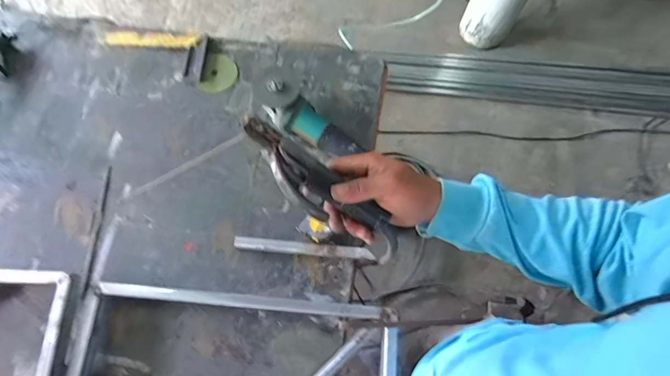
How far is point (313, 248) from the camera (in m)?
0.715
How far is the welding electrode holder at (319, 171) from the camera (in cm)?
38.8
